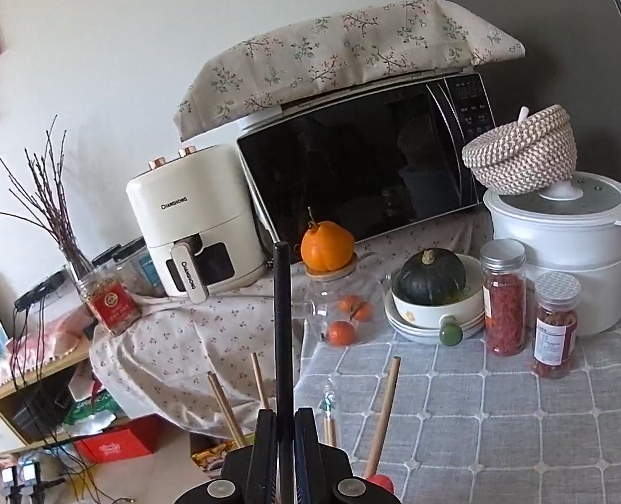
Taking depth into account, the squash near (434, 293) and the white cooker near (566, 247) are 19.6 cm apart.
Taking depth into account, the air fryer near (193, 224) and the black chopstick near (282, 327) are 55.3 cm apart.
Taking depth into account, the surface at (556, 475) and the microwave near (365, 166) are 51.2 cm apart.
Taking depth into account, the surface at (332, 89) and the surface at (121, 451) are 110.0 cm apart.
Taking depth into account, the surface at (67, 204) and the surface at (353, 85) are 82.2 cm apart.
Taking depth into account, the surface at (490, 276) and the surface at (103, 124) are 93.5 cm apart.
